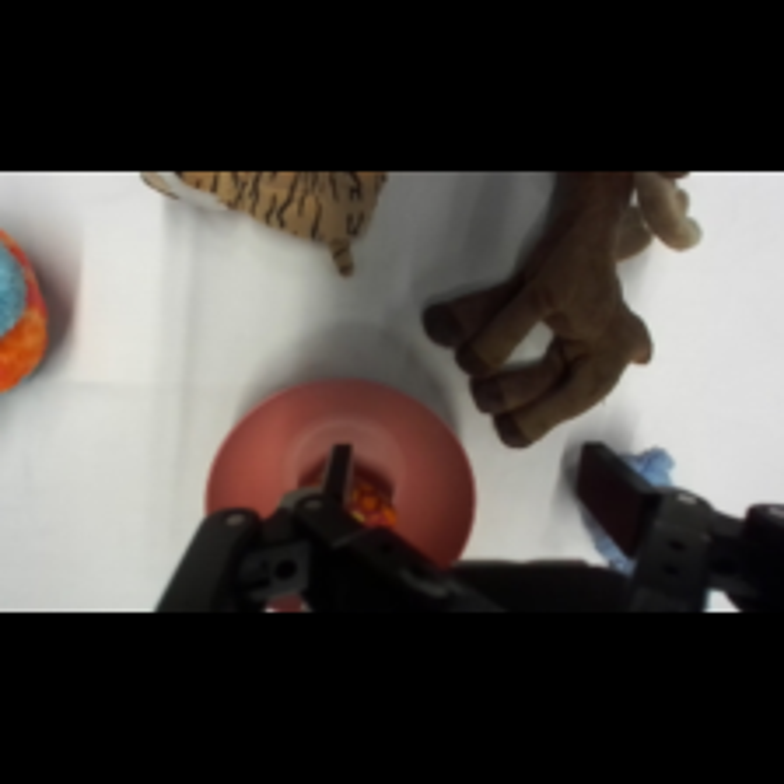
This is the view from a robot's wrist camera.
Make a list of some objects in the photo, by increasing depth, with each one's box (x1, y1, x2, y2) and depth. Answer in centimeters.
1. blue cloth: [0, 245, 28, 336], 23.1 cm
2. tiger plush toy: [144, 172, 385, 276], 24.0 cm
3. red and yellow toy: [0, 231, 49, 392], 24.3 cm
4. brown moose plush toy: [424, 172, 700, 448], 25.9 cm
5. red bowl: [206, 382, 476, 567], 31.7 cm

